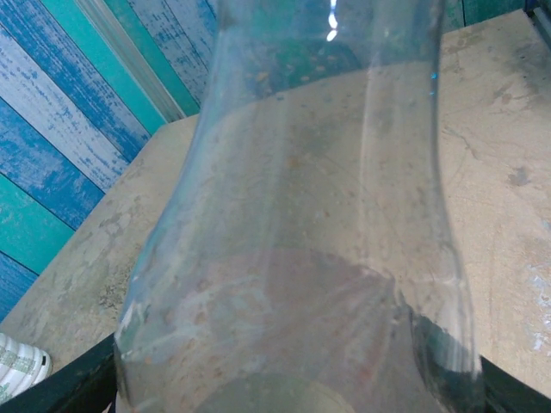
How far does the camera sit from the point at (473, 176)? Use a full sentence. The point at (473, 176) is at a depth of 29.6 centimeters.
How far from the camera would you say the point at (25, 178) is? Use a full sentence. The estimated depth of the point at (25, 178) from the camera is 55.2 centimeters.
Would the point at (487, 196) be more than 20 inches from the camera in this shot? no
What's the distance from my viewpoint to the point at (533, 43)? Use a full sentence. The point at (533, 43) lies at roughly 39.1 centimeters from the camera.
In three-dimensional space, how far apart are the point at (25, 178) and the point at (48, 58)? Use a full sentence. The distance from the point at (25, 178) to the point at (48, 58) is 23.0 centimeters.
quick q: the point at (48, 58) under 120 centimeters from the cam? yes
